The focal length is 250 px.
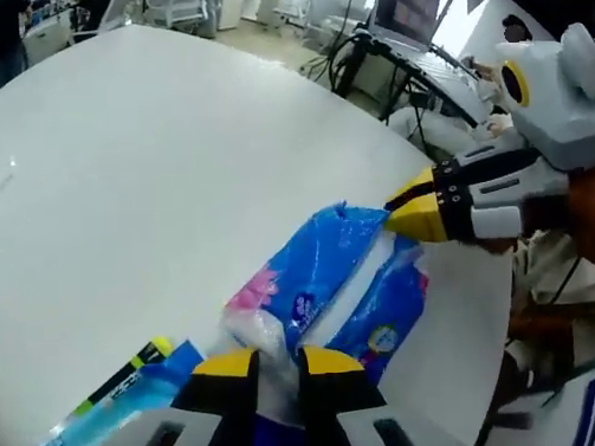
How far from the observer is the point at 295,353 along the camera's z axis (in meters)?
0.110

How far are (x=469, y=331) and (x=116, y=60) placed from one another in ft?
2.285

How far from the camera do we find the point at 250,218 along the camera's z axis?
7.75 inches

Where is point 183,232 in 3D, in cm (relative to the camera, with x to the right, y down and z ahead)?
(-8.5, 0.6, 17.4)

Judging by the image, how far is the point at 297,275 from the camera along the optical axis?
12.8 centimetres

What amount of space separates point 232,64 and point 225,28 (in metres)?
3.630

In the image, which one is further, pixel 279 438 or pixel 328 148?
pixel 328 148

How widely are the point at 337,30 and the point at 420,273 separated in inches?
83.42

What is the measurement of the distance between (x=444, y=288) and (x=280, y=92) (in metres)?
0.327

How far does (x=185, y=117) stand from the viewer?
0.248 meters

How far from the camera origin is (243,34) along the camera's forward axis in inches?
109.60

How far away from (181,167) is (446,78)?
50.6 cm

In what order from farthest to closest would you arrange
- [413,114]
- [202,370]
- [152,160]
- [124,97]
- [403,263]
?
[413,114] > [124,97] > [152,160] > [403,263] > [202,370]

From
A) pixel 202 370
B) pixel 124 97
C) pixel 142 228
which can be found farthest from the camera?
pixel 124 97

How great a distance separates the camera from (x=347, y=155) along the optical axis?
0.922ft

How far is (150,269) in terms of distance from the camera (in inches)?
5.94

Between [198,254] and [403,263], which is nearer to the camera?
[403,263]

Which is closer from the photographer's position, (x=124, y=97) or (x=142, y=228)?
(x=142, y=228)

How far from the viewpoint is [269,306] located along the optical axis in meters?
0.115

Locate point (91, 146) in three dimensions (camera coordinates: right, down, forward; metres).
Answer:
(-0.220, -0.089, 0.193)

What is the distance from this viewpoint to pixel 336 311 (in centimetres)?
12.7

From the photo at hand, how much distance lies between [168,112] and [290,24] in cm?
430.0

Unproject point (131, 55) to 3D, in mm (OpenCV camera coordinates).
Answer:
(-326, -353, 337)
